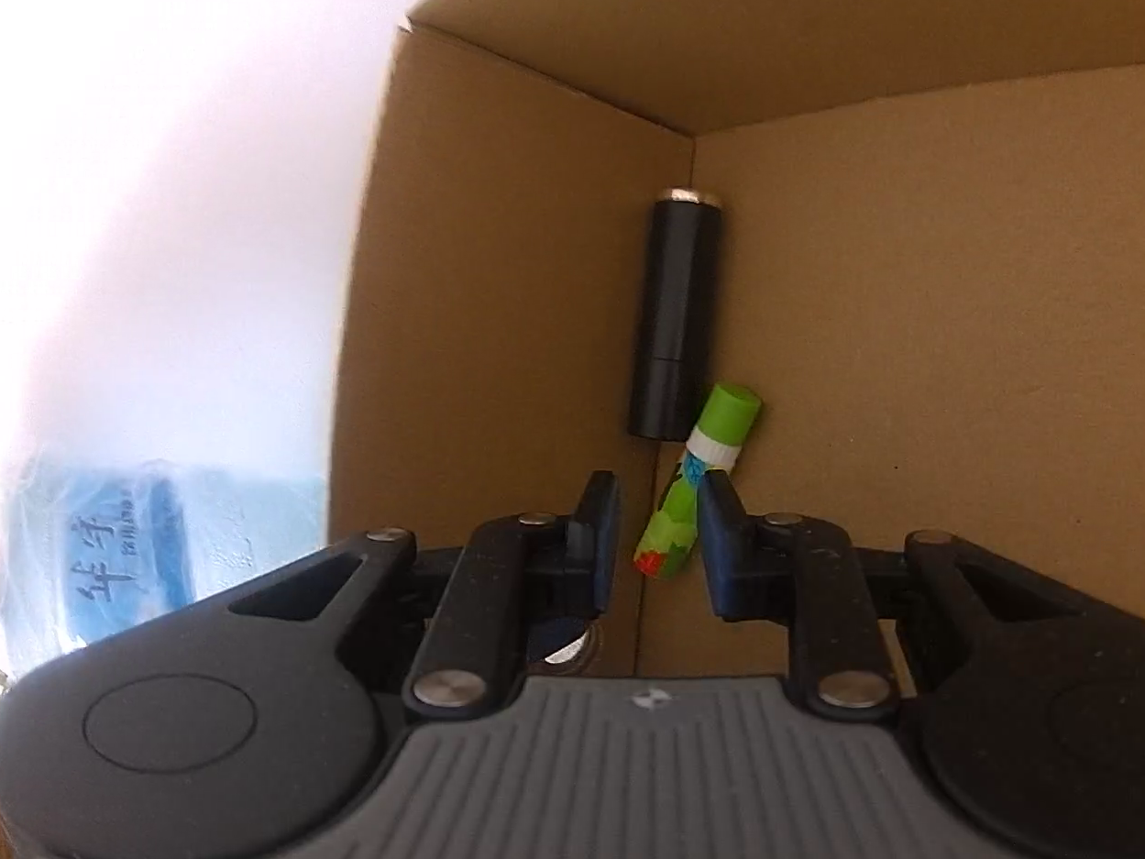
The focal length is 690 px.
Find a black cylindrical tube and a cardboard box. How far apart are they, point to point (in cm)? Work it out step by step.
Black cylindrical tube: at (676, 319), depth ≈ 21.7 cm
Cardboard box: at (1017, 79), depth ≈ 15.9 cm
Difference in the image plane ≈ 11.2 cm
Depth difference = 21.7 − 15.9 = 5.8 cm
Total distance = √(difference in the image plane² + depth difference²) = √(11.2² + 5.8²) = 12.6 cm
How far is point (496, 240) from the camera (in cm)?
19.3
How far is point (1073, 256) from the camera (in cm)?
14.7
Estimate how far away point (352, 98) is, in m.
0.723
